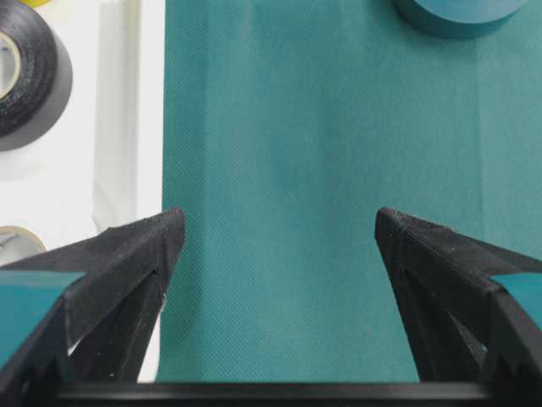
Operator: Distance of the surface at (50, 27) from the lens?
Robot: 26.2 centimetres
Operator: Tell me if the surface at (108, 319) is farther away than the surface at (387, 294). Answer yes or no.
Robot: no
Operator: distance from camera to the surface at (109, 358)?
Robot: 12.7 centimetres
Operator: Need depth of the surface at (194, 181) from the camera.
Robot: 25.3 centimetres
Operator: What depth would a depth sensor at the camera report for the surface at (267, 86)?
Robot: 25.9 centimetres
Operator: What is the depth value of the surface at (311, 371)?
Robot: 23.9 centimetres
